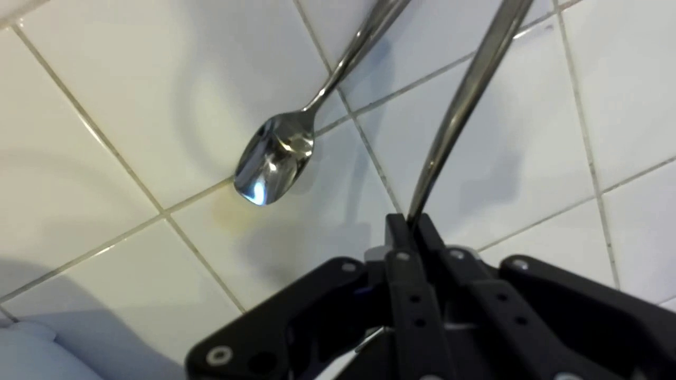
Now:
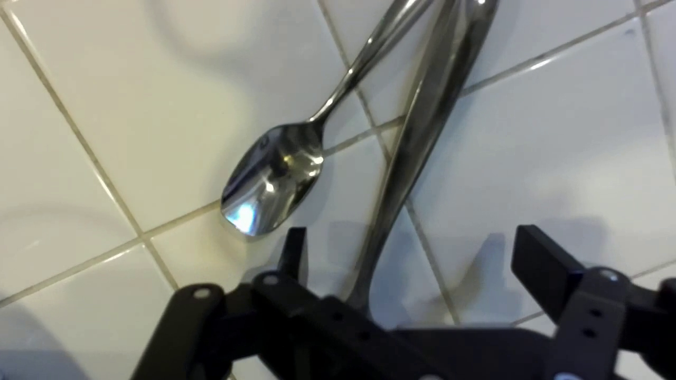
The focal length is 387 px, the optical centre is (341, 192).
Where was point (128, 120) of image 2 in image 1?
[143, 118]
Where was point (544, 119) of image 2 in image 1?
[485, 98]
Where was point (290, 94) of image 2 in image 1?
[281, 89]
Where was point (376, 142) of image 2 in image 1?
[352, 124]
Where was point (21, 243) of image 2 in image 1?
[59, 226]
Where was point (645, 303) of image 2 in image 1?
on the gripper
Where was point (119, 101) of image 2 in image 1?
[134, 102]
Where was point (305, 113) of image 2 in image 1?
[298, 103]
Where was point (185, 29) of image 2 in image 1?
[187, 38]
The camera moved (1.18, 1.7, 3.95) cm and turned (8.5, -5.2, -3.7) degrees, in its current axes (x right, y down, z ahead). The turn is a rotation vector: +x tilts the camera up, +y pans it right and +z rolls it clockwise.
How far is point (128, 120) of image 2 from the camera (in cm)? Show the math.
In image 1: (143, 118)
Lens distortion: small
Corrected for the turn = (143, 118) rotated by (-8.5, 5.2, 3.7) degrees = (192, 167)
Parallax in x = 192 - 128 = 64 px
Pixels from centre = 192 - 341 = -149 px
Depth = (focal length * move right - pixels from centre * move ahead) / parallax = (387 * 1.18 - (-149) * 3.95) / 64 = (456.66 - (-588.55)) / 64 = 1045.21 / 64 = 16.3 cm
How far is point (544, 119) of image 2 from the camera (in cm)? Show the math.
In image 1: (485, 98)
Lens distortion: small
Corrected for the turn = (485, 98) rotated by (-8.5, 5.2, 3.7) degrees = (527, 165)
Parallax in y = 165 - 119 = 46 px
Pixels from centre = 165 - 192 = -27 px
Depth = (focal length * move down - pixels from centre * move ahead) / parallax = (387 * 1.7 - (-27) * 3.95) / 46 = (657.9 - (-106.65)) / 46 = 764.55 / 46 = 16.6 cm
